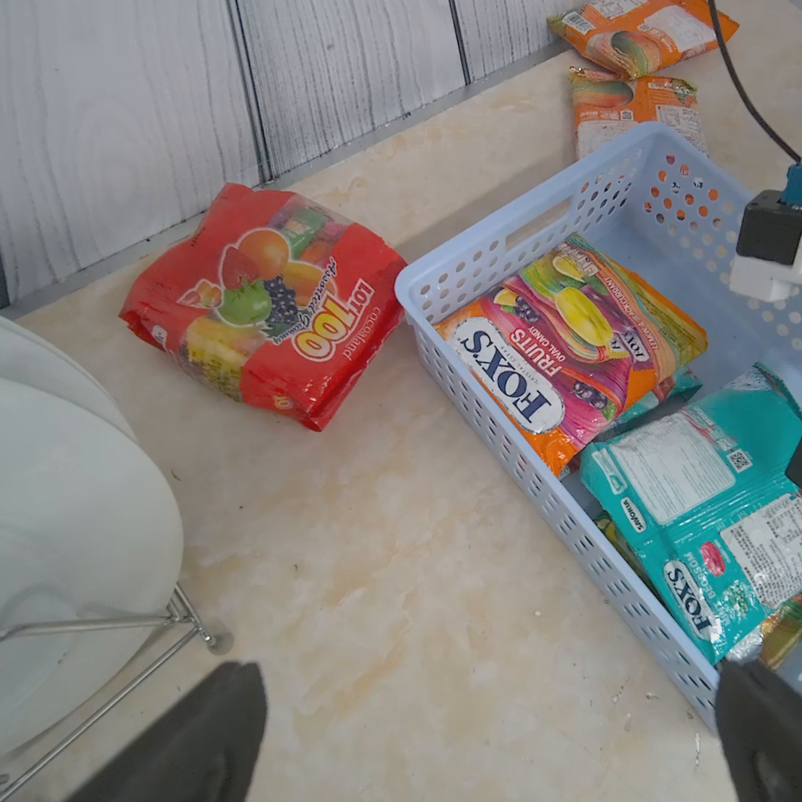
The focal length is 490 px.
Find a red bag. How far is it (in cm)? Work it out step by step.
Position in the image: (269, 303)
Edges: (189, 239), (367, 363)
Size in the image = √((367 - 189)² + (363 - 239)²) = 217 px
Physical size ≈ 15.2 cm
Depth = focal length × physical size / size in the image = 490 × 15.2 / 217 = 34.3 cm
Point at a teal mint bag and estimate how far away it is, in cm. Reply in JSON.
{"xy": [735, 539], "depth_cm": 27.4}
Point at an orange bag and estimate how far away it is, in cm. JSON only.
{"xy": [647, 27], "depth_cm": 51.2}
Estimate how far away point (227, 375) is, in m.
0.314
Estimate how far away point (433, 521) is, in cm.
32.7
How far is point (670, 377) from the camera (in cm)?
33.9
